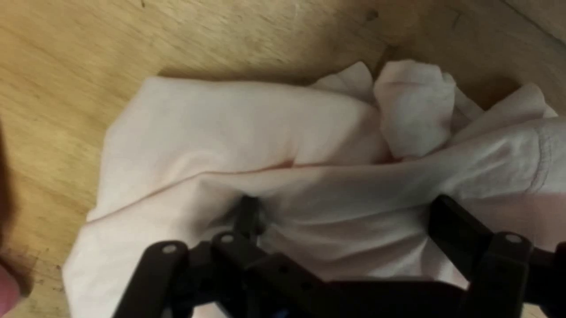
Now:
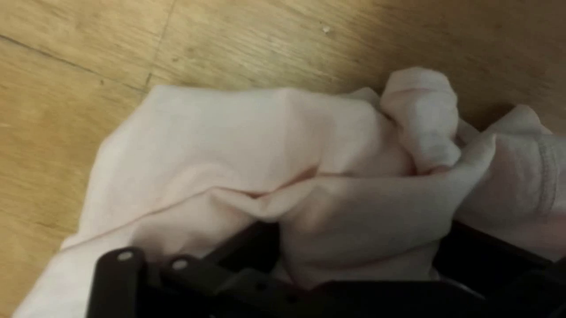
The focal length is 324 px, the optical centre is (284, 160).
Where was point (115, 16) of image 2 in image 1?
out of view
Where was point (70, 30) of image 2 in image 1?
out of view
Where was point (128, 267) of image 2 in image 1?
on the gripper
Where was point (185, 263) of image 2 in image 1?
on the gripper
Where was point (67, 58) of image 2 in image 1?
out of view
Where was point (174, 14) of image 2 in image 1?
out of view
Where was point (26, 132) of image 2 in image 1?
out of view
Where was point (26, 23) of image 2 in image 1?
out of view
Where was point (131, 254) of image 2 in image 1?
on the gripper
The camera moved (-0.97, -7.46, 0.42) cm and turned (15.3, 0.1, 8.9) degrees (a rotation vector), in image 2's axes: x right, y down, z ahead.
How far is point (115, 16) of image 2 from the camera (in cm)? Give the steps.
In image 1: out of view, so can't triangulate
Depth ≈ 14.0 cm
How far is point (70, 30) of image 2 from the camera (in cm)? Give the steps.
In image 1: out of view, so can't triangulate
Depth ≈ 14.0 cm
